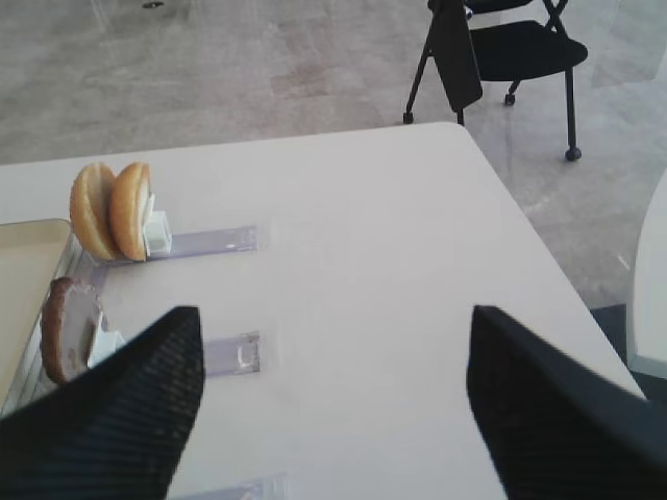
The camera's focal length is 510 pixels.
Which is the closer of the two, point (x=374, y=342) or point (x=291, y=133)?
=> Point (x=374, y=342)
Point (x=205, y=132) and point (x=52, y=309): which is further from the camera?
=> Point (x=205, y=132)
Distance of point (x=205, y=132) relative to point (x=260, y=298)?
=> 194.1 centimetres
